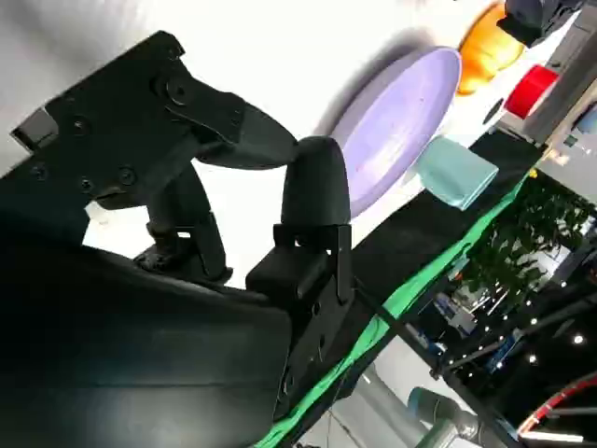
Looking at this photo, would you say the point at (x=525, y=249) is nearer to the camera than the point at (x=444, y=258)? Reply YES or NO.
NO
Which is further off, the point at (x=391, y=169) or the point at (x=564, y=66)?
point at (x=564, y=66)
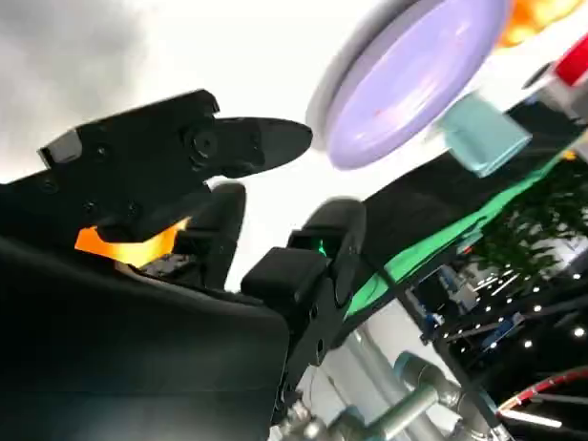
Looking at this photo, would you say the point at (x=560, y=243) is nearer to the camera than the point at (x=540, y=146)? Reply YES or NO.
NO
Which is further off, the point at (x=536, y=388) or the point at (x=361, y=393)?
point at (x=536, y=388)
